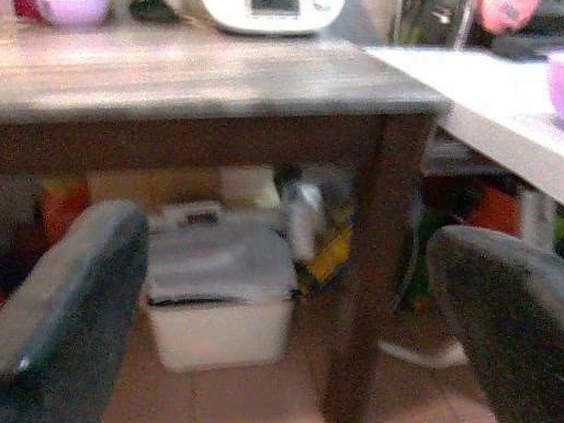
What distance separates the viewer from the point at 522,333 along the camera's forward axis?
73 mm

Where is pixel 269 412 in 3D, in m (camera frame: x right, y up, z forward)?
(-0.026, -0.416, 0.931)

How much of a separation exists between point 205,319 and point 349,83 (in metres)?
0.584

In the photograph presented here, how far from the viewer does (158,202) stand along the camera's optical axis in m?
1.023

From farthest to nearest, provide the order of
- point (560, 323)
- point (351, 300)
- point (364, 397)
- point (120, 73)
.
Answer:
point (364, 397) > point (351, 300) > point (120, 73) > point (560, 323)

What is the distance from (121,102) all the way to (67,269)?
1.364ft

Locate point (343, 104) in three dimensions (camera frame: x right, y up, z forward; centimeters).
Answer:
(6.8, 11.8, 49.5)

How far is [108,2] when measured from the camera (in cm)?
84.6

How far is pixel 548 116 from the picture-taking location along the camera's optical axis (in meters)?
0.473

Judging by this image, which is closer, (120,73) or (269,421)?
(120,73)

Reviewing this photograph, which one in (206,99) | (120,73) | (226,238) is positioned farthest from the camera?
(226,238)

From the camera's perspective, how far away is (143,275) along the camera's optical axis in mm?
95

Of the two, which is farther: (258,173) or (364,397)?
(258,173)

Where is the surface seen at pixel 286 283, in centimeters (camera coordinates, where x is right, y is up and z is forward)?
(1.0, -14.6, 91.6)

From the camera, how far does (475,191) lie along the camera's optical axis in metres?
0.998

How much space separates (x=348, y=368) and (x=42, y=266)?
78.4cm

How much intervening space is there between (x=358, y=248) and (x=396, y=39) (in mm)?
616

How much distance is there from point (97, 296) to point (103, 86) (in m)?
0.477

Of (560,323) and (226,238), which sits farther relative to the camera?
(226,238)

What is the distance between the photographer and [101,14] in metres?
0.837

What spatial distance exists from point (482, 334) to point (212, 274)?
85.0cm

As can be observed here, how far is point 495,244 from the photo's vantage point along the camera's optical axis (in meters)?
0.084

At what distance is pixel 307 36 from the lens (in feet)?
2.759
